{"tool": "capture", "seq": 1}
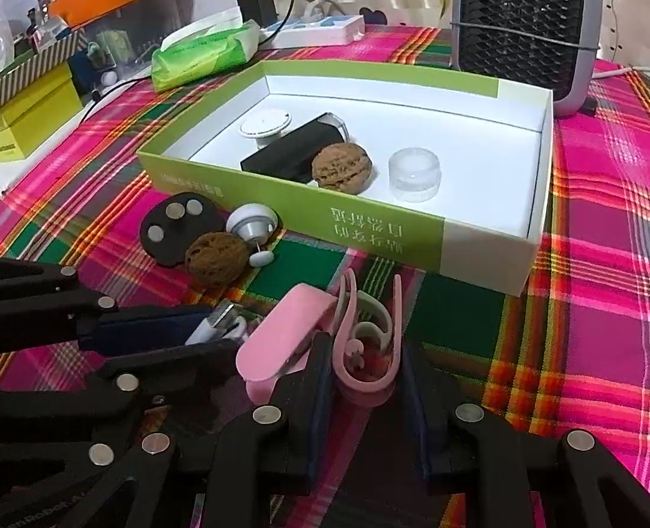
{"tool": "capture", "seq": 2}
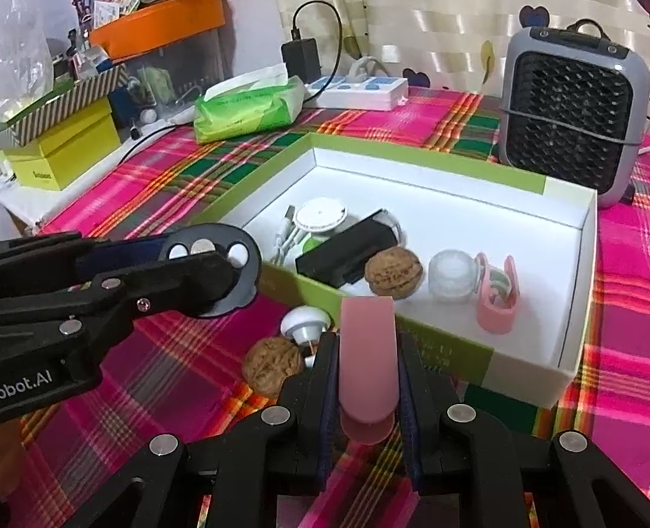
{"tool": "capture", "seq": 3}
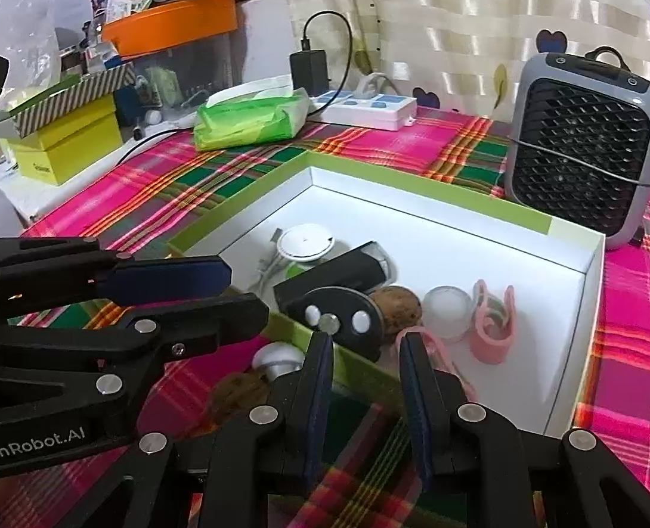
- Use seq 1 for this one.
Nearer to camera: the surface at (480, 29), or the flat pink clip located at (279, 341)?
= flat pink clip located at (279, 341)
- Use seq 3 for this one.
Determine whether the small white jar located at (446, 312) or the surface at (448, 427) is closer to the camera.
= surface at (448, 427)
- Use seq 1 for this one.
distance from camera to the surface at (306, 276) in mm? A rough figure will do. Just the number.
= 169
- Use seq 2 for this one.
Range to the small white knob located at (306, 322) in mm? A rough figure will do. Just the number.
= 180
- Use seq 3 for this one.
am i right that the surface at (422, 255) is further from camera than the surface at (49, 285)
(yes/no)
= Yes
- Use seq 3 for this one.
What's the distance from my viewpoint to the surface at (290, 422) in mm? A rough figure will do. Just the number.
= 78
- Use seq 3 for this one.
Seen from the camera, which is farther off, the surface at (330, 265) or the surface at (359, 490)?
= surface at (330, 265)
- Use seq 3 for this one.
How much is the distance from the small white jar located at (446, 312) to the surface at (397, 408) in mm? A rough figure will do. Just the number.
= 55
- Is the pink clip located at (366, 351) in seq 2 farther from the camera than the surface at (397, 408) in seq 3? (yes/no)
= No
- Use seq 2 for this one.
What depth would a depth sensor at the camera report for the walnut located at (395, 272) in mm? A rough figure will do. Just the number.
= 189
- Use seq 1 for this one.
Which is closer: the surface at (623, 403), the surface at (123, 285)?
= surface at (623, 403)
